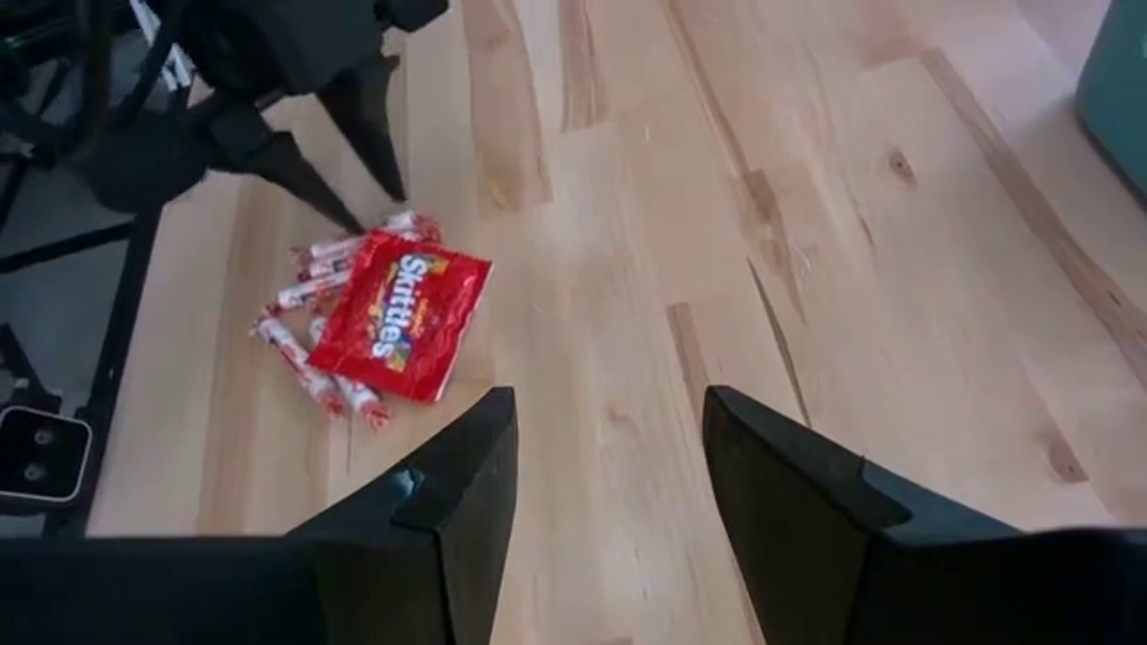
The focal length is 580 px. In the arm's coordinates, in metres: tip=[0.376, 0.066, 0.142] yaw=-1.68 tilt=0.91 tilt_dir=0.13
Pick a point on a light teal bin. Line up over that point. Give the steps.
Light teal bin: at (1113, 81)
Going straight down, the gripper lands at: (701, 540)
Error right in the image ≈ 0.187 m
Error up in the image ≈ 0.166 m
Image right, in the arm's axes = (cos(yaw), sin(yaw)) = (cos(-1.68), sin(-1.68)) = (-0.109, -0.994)
Image up, in the arm's axes = (-sin(yaw), cos(yaw)) = (0.994, -0.109)
Move = error right × image right + error up × image up = 0.187 × (-0.109, -0.994) + 0.166 × (0.994, -0.109) = (0.145, -0.204) m
Goal = tip + move = (0.376, 0.066) + (0.145, -0.204) = (0.521, -0.138) m
Length of the move = √(0.145² + (-0.204)²) = 0.250 m
Lined up to begin with (within 0.02 m)? 0.250 ≥ 0.02, so no
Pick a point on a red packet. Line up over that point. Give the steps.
Red packet: at (400, 319)
Going straight down, the gripper lands at: (701, 540)
Error right in the image ≈ -0.139 m
Error up in the image ≈ 0.110 m
Image right, in the arm's axes = (cos(yaw), sin(yaw)) = (cos(-1.68), sin(-1.68)) = (-0.109, -0.994)
Image up, in the arm's axes = (-sin(yaw), cos(yaw)) = (0.994, -0.109)
Move = error right × image right + error up × image up = -0.139 × (-0.109, -0.994) + 0.110 × (0.994, -0.109) = (0.124, 0.126) m
Goal = tip + move = (0.376, 0.066) + (0.124, 0.126) = (0.500, 0.192) m
Length of the move = √(0.124² + 0.126²) = 0.177 m
Lined up to begin with (within 0.02 m)? 0.177 ≥ 0.02, so no
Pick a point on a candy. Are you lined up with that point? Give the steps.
Candy: at (276, 334)
Going straight down, the gripper lands at: (701, 540)
Error right in the image ≈ -0.212 m
Error up in the image ≈ 0.109 m
Image right, in the arm's axes = (cos(yaw), sin(yaw)) = (cos(-1.68), sin(-1.68)) = (-0.109, -0.994)
Image up, in the arm's axes = (-sin(yaw), cos(yaw)) = (0.994, -0.109)
Move = error right × image right + error up × image up = -0.212 × (-0.109, -0.994) + 0.109 × (0.994, -0.109) = (0.131, 0.199) m
Goal = tip + move = (0.376, 0.066) + (0.131, 0.199) = (0.507, 0.265) m
Length of the move = √(0.131² + 0.199²) = 0.238 m
Lined up (within 0.02 m)? 0.238 ≥ 0.02, so no
